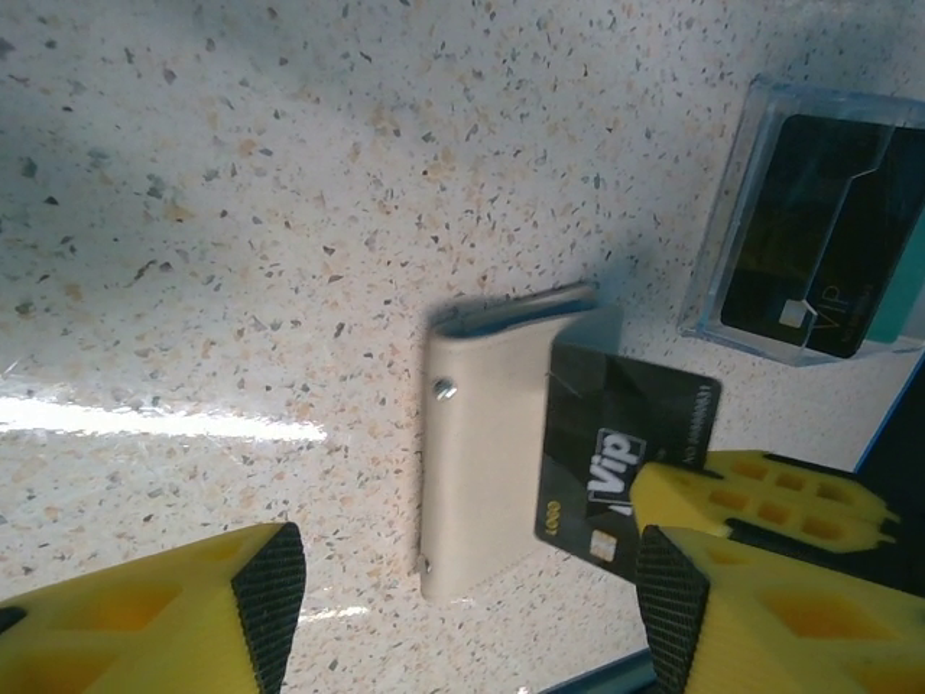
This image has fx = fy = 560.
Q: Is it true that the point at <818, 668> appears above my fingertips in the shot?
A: No.
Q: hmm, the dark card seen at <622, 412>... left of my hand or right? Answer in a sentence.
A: With respect to the fingers, the dark card seen at <622, 412> is located on the right.
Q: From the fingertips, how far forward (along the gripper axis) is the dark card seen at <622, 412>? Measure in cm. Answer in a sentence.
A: Looking down the gripper's axis, the fingertips are behind the dark card seen at <622, 412> by 8.6 cm.
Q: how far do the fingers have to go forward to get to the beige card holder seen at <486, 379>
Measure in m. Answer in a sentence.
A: The beige card holder seen at <486, 379> lies ahead of the gripper tips, along the gripper axis, by 0.086 m.
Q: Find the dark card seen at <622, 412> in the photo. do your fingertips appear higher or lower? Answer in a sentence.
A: In the photo, the fingertips appear lower than the dark card seen at <622, 412>.
